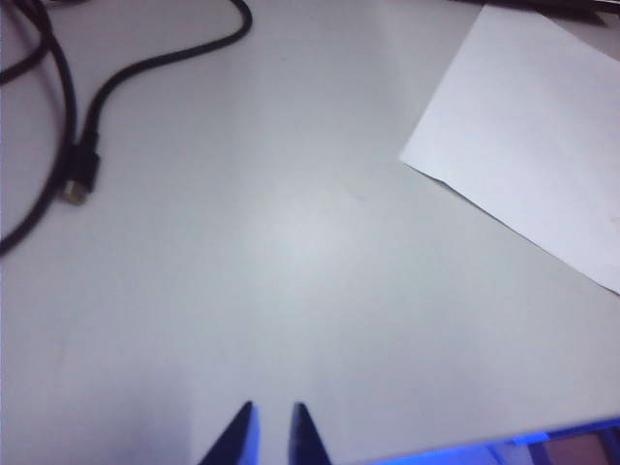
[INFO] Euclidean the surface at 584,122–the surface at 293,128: 9.3 inches
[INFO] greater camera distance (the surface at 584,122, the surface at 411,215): The surface at 584,122
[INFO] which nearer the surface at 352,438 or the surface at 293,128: The surface at 352,438
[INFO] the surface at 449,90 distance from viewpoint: 11.5 inches
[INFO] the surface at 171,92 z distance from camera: 8.3 inches
